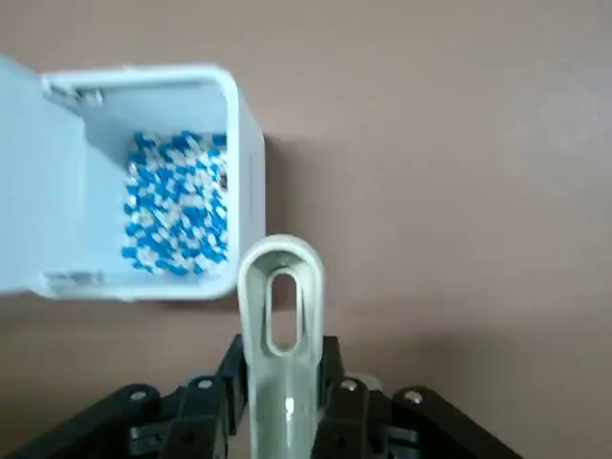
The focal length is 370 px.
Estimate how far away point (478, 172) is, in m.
0.34
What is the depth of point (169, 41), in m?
0.37
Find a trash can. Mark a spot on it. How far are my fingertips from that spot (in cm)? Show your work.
Where the fingertips would meet: at (288, 355), depth ≈ 15.6 cm
Trash can: at (69, 123), depth ≈ 26.5 cm
Ahead = object depth − fingertip depth = 26.5 − 15.6 = 10.9 cm
Right of the fingertips ≈ -16.3 cm
Down from the fingertips ≈ -13.1 cm
Total distance = √(ahead² + right² + down²) = √(10.9² + (-16.3)² + (-13.1)²) = 23.6 cm
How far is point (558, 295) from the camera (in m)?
0.33
